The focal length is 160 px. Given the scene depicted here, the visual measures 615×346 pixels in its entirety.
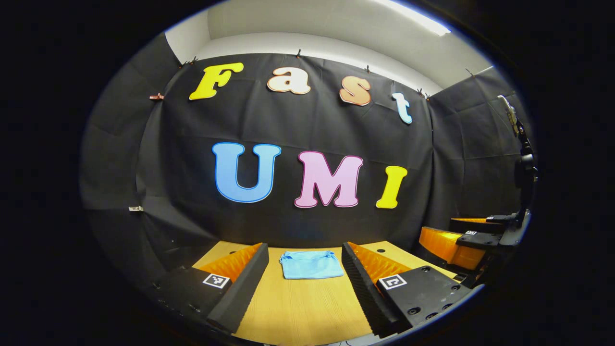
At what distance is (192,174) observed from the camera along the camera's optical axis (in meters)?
0.631

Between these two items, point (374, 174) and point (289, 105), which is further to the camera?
point (374, 174)

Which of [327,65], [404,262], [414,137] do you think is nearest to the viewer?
[404,262]

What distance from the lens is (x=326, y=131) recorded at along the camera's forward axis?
30.93 inches

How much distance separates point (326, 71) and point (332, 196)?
0.894m

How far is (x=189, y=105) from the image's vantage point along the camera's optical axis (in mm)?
602

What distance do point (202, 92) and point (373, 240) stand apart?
153.6 cm

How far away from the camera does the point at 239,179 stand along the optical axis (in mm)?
691

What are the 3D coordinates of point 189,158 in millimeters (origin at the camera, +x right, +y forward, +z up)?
(-632, 622, 105)

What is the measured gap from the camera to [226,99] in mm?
663

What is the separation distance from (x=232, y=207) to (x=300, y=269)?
478 mm

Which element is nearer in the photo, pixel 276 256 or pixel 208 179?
pixel 208 179

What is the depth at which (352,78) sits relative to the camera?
0.799 meters

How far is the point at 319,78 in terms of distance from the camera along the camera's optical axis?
0.784m

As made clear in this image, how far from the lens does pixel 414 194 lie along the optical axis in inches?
36.10

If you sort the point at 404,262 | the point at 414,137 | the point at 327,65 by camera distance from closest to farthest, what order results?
the point at 404,262 → the point at 327,65 → the point at 414,137

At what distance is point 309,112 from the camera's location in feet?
2.528

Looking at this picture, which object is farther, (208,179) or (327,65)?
(327,65)

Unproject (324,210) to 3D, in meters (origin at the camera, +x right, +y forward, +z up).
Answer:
(0.070, 0.798, -0.200)

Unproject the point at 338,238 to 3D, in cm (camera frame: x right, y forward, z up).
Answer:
(16.5, 85.0, -41.4)

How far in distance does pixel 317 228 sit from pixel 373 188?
1.350ft

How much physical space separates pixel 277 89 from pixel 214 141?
0.468m

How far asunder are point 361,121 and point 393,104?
0.343 m
